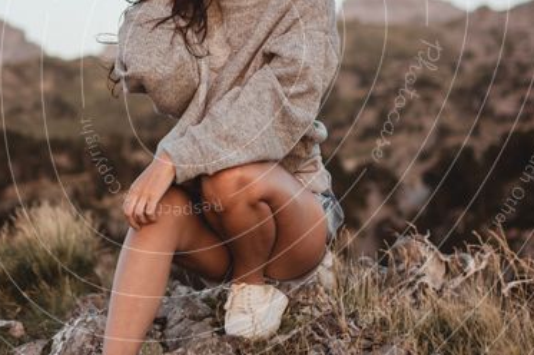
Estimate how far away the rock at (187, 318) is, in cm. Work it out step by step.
Opposite edges: (181, 287), (181, 346)
Real span ≈ 30.4 cm
Span in the image = 346 − 287 = 59 px
Focal length ≈ 760 px
Distance = focal length × real span ÷ span in the image = 760 × 30.4 ÷ 59 = 391.6 cm
